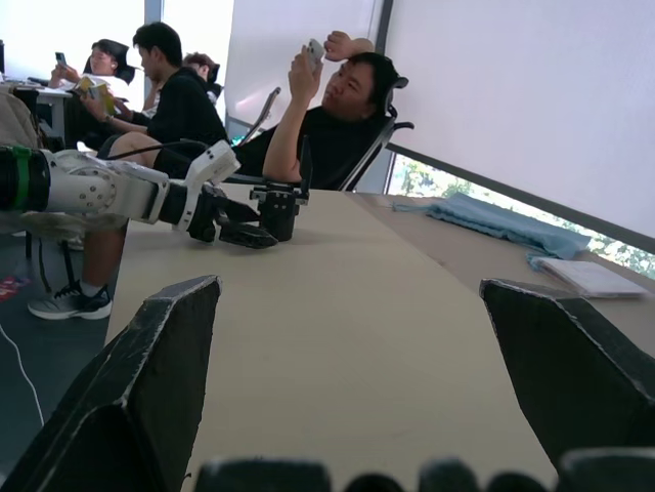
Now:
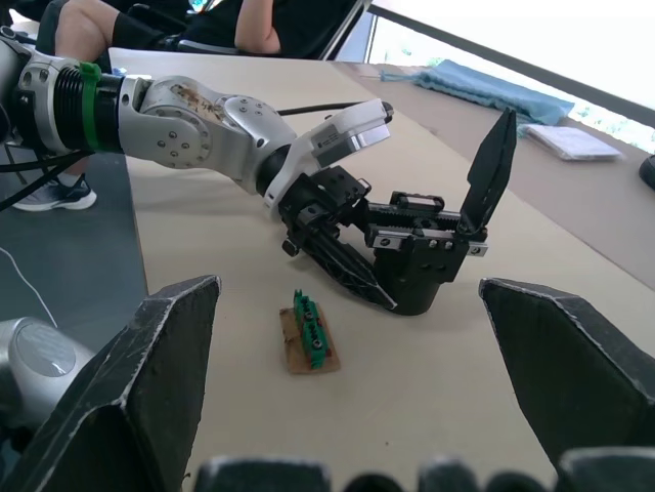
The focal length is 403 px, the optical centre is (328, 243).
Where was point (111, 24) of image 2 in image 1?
[154, 154]
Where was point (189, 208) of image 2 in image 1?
hidden
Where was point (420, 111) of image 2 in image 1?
[429, 241]
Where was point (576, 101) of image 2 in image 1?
[593, 236]
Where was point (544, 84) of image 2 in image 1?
[560, 218]
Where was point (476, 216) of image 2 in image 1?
moved
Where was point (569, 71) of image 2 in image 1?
[582, 206]
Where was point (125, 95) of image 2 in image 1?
moved
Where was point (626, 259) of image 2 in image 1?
out of view
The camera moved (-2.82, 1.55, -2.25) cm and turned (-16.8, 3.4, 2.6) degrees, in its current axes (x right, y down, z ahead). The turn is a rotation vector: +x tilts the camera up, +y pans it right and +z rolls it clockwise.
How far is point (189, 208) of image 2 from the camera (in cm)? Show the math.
Match in image 1: hidden, so can't triangulate
Depth: about 32.6 cm
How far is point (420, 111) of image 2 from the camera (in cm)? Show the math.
Match in image 1: (429, 241)
Lens distortion: small
With the camera's turn undone = (429, 241) rotated by (16.8, -3.4, -2.6) degrees = (405, 116)
Disparity in x = 405 - 420 = -15 px
Pixels from centre = 405 - 328 = 77 px
Depth = (focal length * move right - pixels from centre * move ahead) / disparity = (403 * (-2.82) - 77 * (-2.25)) / (-15) = (-1136.46 - (-173.25)) / (-15) = -963.21 / (-15) = 64.2 cm
